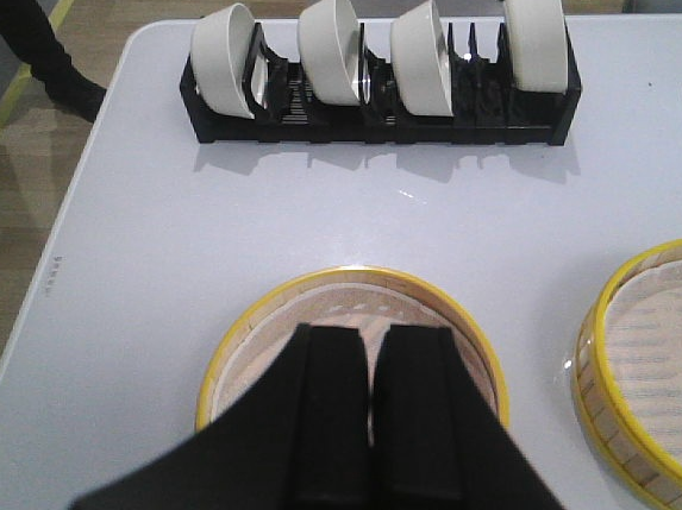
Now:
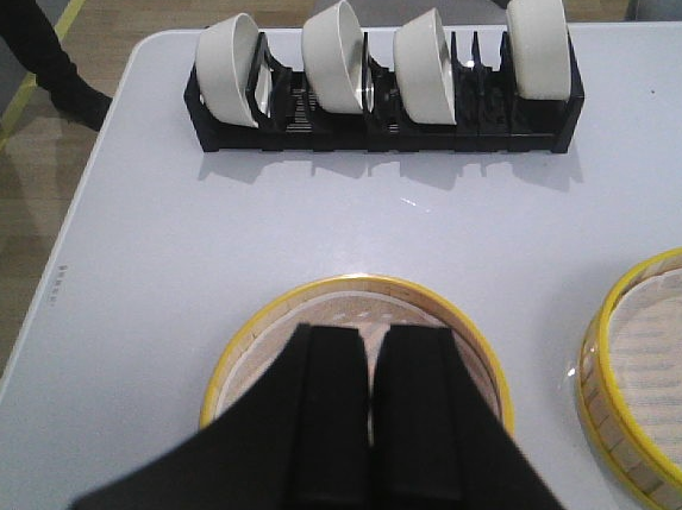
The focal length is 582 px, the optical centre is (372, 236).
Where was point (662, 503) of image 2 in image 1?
[657, 495]
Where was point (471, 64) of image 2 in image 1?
[468, 56]
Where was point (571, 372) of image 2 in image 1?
[568, 364]
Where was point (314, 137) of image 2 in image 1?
[311, 128]
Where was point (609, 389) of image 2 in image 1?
[606, 381]
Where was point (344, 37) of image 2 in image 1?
[341, 28]
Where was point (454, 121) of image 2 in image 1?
[451, 113]
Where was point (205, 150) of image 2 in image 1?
[201, 141]
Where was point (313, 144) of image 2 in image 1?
[310, 135]
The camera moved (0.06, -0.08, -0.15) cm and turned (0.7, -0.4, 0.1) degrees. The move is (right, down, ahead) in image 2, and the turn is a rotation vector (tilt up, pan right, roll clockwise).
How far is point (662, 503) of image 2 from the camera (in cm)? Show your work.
Match in image 1: (657, 495)
Lens distortion: small
Without the rotation = (657, 495) rotated by (-0.7, 0.4, -0.1) degrees = (664, 504)
Disparity in x = 664 - 662 = 2 px, too small to triangulate
Depth ≈ 40.7 cm
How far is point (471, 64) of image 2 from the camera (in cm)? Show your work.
Match in image 1: (468, 56)
Lens distortion: small
Without the rotation = (468, 56) rotated by (-0.7, 0.4, -0.1) degrees = (472, 63)
Disparity in x = 472 - 471 = 1 px, too small to triangulate
Depth ≈ 70.3 cm
